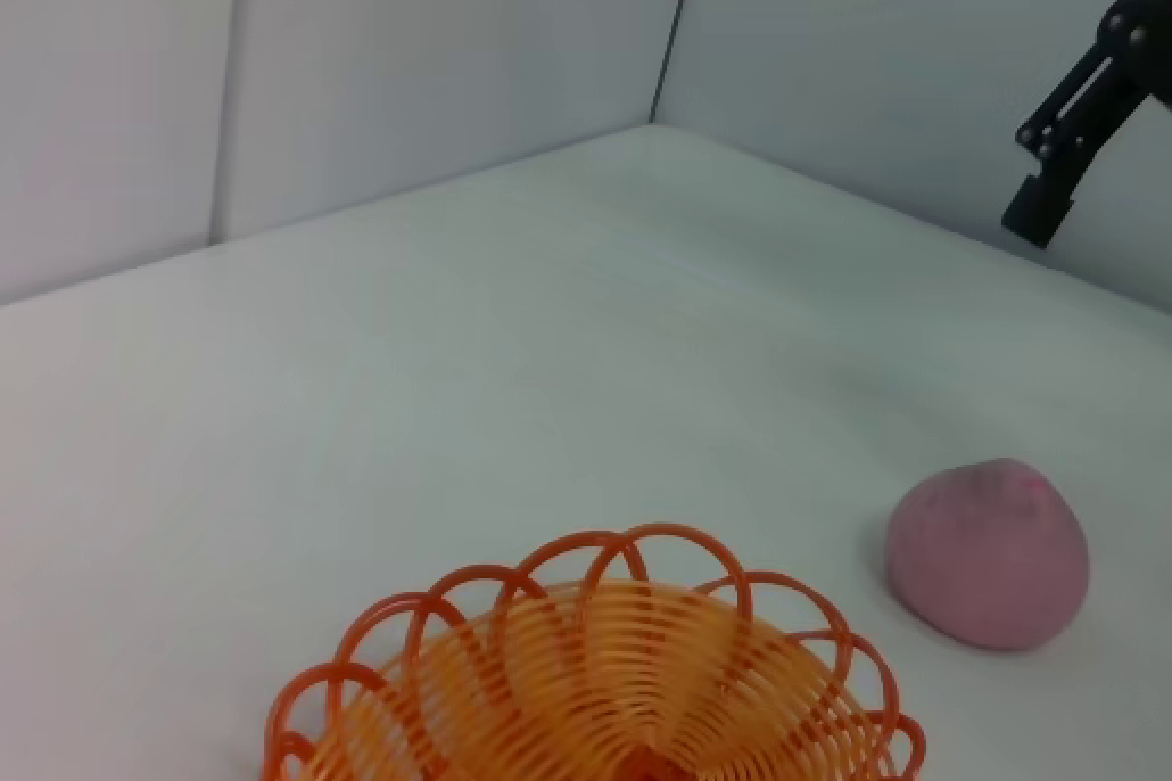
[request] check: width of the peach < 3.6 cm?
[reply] no
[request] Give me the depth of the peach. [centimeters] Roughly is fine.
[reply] 42 cm
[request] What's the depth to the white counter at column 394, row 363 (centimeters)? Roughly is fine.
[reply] 51 cm
